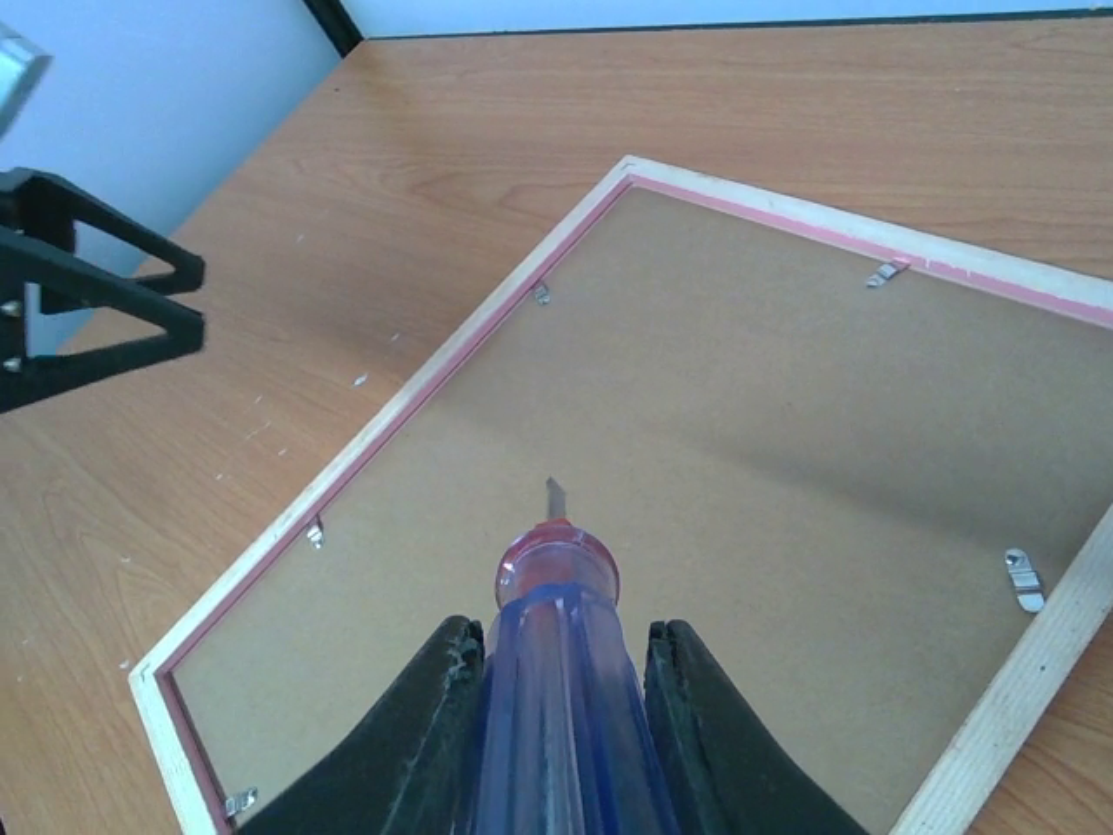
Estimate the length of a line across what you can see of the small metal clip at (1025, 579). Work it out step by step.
Actual size: about 2.3 cm
Edges: (1015, 549), (1037, 611)
Size in pixels = sqrt((1037 - 1015)^2 + (611 - 549)^2) = 66 px
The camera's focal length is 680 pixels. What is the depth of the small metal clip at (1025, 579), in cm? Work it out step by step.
Depth = focal length * actual size / size in pixels = 680 * 2.3 / 66 = 23.7 cm
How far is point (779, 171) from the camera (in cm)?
41.6
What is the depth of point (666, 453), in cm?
33.5
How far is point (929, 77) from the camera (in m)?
0.410
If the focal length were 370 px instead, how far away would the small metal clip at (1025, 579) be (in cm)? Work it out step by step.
Depth = focal length * actual size / size in pixels = 370 * 2.3 / 66 = 12.9 cm
